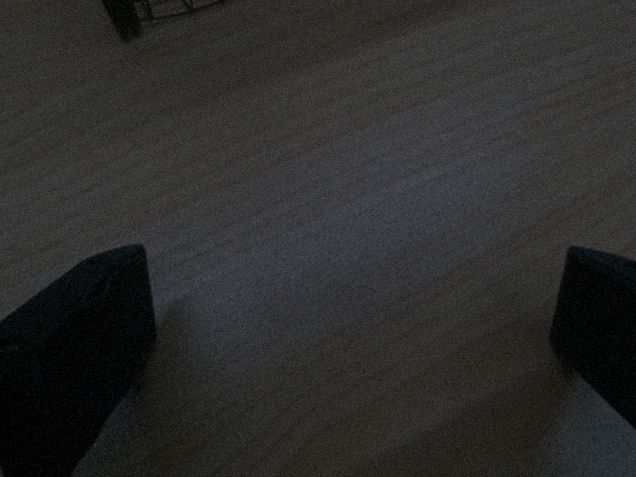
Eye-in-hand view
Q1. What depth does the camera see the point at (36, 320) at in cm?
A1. 5.9 cm

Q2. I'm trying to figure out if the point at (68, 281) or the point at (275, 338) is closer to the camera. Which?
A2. the point at (68, 281)

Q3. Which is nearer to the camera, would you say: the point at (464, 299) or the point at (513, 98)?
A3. the point at (464, 299)

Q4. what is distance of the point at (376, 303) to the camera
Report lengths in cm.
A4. 10.2 cm

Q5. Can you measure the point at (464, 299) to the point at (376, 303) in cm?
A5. 2.1 cm

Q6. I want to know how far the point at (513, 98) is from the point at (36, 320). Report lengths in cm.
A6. 13.5 cm

